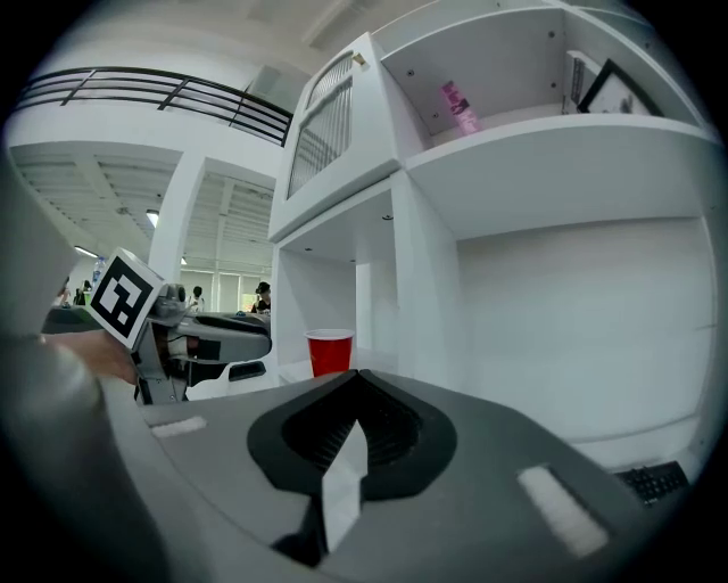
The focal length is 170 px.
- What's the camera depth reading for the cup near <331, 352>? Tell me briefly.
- Roughly 8.3 in.
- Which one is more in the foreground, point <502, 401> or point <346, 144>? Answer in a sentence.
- Point <346, 144> is closer to the camera.
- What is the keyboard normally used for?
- typing
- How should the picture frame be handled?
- gently, by its edges
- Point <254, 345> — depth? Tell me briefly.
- Somewhere near 5.9 in.
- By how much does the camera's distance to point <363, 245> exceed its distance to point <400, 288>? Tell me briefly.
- Approximately 6.8 in.
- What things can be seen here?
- red cup, white shelves, picture frame, keyboard, pink object, black-and-white marker, railing
